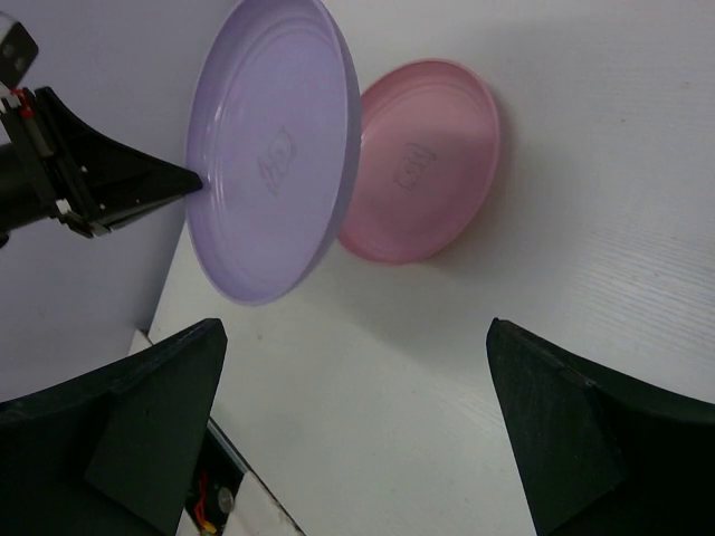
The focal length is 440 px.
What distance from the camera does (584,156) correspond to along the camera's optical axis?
0.324 metres

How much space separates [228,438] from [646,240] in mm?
500

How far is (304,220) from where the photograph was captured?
9.84 inches

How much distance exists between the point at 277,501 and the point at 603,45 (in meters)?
0.527

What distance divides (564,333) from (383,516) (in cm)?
22.5

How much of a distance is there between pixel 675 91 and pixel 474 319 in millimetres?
211

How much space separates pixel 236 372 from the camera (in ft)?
1.848

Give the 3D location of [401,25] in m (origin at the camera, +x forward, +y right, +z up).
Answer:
(0.471, 0.052, 0.260)

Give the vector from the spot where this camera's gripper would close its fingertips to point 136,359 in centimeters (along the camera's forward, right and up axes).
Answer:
(-4.5, -5.2, -0.1)

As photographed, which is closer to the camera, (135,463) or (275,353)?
(135,463)

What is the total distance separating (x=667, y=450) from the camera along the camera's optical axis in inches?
2.41

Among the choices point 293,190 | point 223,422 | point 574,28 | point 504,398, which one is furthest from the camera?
point 223,422

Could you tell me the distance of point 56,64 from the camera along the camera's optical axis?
0.593 meters

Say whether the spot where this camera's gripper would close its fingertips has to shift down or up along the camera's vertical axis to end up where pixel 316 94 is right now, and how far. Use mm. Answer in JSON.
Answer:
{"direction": "up", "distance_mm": 116}

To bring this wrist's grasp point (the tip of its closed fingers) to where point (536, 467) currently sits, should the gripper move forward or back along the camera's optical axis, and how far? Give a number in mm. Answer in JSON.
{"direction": "back", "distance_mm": 42}

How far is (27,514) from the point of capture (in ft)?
0.213

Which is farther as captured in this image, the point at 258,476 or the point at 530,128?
the point at 258,476

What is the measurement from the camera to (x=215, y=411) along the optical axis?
0.582 meters

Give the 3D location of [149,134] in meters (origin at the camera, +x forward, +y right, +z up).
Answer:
(0.701, -0.328, 0.211)

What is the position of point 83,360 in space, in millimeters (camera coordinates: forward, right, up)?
(748, -464, -161)

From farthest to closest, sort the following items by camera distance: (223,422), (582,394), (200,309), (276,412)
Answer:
(200,309) → (223,422) → (276,412) → (582,394)

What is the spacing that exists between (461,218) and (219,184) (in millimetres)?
201

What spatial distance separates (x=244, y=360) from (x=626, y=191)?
0.448 metres

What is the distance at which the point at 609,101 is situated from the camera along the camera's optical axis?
0.318 meters

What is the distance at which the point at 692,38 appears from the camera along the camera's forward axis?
0.290 metres

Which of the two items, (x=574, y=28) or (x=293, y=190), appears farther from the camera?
(x=574, y=28)

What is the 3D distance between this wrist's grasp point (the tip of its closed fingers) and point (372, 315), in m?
0.284
